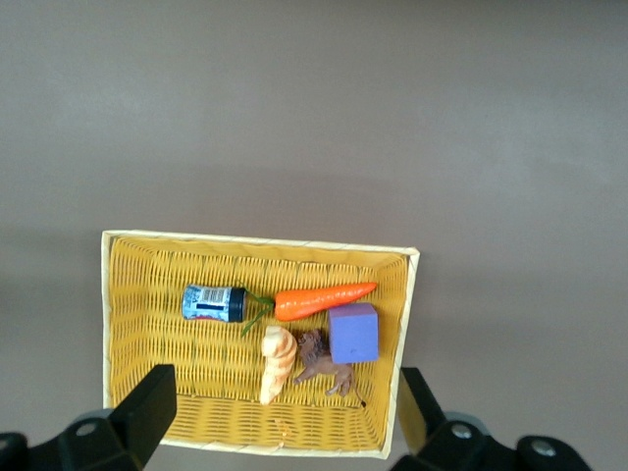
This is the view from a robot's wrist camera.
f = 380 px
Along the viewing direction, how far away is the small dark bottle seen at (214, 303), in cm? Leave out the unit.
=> 49.0
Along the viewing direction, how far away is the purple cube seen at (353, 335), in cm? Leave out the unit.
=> 48.6
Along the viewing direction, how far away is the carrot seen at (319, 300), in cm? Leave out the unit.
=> 51.0
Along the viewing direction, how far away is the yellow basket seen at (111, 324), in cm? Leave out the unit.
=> 48.2
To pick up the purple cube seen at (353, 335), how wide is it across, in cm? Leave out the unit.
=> 6.3
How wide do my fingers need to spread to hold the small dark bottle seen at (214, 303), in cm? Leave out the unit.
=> 4.2
